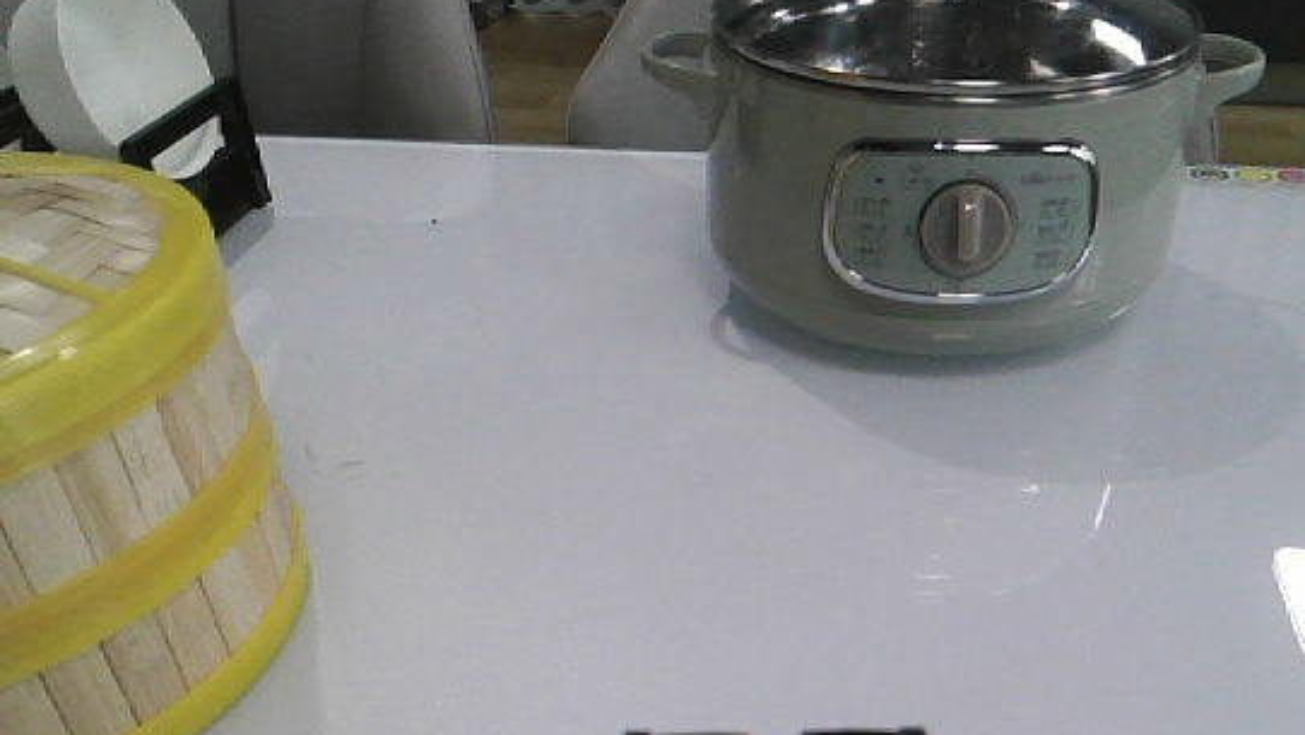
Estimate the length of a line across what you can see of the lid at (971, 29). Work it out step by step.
Physical size ≈ 23.1 cm
Edges: (713, 20), (1199, 37)
Size in the image = √((1199 − 713)² + (37 − 20)²) = 486 px
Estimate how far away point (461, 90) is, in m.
0.858
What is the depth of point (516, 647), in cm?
42.8
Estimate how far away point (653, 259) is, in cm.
69.2
